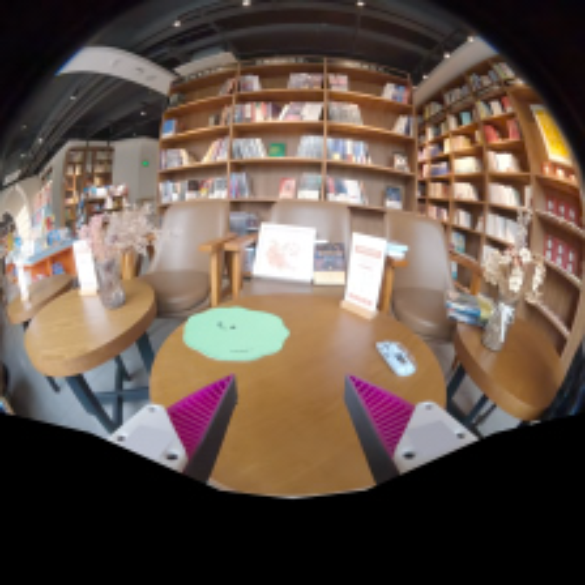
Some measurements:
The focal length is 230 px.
Q1. What's the distance to the round wooden tabletop near (301, 393) from the camera position, in centimetres?
A1. Maybe 35.6cm.

Q2. What's the distance to the spot at pixel (259, 121) from the camera position, in centimetres?
A2. Maybe 165.2cm.

Q3. What's the distance to the spot at pixel (309, 270) from the camera position, in centimetres?
A3. Maybe 113.3cm.

Q4. What's the distance to the spot at pixel (191, 385) from the camera position, in centimetres?
A4. Maybe 34.4cm.

Q5. What's the distance to the spot at pixel (382, 197) from the camera position, in centimetres?
A5. Maybe 208.7cm.

Q6. What's the distance to the spot at pixel (395, 424) from the camera position, in centimetres?
A6. Maybe 8.4cm.

Q7. Depth reading at the spot at pixel (322, 314), in centimetres?
A7. 61.6cm.

